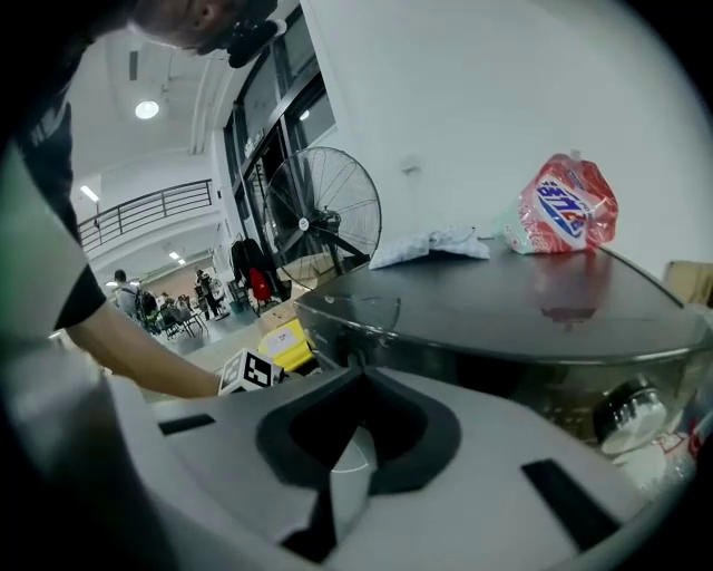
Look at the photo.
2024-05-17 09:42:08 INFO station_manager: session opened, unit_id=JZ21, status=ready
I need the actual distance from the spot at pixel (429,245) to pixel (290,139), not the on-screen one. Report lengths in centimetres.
218.8 cm.
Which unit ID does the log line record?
The log line records the unit ID JZ21.
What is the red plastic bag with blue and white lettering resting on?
The dark, glossy surface
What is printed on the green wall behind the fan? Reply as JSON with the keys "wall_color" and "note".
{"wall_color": "white", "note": "The wall is white, not green, and no print is visible on it."}
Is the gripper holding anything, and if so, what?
Nothing that can be clearly seen
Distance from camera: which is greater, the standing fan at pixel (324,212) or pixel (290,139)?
Pixel (290,139).
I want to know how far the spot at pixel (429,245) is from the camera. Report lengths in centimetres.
32.8 cm.
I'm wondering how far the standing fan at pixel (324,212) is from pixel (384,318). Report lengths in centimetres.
84.4 cm.
